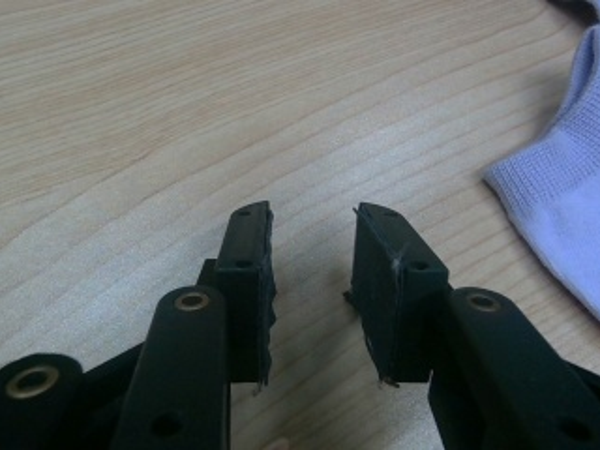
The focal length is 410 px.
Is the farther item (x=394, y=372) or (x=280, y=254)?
(x=280, y=254)

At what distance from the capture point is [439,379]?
0.240ft

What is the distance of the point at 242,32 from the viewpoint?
150 millimetres

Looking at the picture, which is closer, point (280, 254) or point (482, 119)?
point (280, 254)

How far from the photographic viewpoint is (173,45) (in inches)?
5.71

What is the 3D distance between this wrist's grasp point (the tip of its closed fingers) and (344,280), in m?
0.016

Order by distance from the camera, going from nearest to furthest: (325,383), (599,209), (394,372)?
(394,372) → (325,383) → (599,209)

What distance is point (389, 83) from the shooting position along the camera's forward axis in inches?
5.66

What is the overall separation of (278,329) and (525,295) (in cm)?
6.9

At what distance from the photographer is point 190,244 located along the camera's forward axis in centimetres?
11.4

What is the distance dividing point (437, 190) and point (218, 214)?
0.067 m

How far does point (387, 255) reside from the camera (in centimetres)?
7.7

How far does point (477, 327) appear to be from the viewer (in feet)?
0.213

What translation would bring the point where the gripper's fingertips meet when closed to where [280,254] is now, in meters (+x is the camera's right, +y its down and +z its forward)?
(-0.009, 0.006, 0.003)

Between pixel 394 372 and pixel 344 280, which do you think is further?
pixel 344 280

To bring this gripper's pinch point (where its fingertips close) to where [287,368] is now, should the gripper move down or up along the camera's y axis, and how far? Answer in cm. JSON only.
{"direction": "down", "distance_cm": 3.4}

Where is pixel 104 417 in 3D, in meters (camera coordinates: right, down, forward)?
(-0.030, 0.030, 0.061)

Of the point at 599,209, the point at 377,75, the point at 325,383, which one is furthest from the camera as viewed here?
the point at 377,75

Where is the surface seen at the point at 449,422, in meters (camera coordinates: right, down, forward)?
(0.025, 0.033, 0.070)

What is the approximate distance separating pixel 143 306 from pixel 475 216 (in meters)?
0.099

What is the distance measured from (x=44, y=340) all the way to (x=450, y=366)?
9.7cm

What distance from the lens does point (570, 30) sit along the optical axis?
0.160m

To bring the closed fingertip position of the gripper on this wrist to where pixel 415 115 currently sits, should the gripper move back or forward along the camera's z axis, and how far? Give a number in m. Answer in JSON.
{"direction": "forward", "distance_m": 0.027}

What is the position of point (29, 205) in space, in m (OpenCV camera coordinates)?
(-0.081, -0.006, 0.116)

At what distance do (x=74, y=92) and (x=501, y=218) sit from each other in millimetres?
144

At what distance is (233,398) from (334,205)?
0.060 metres

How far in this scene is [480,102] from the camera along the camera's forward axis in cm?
14.3
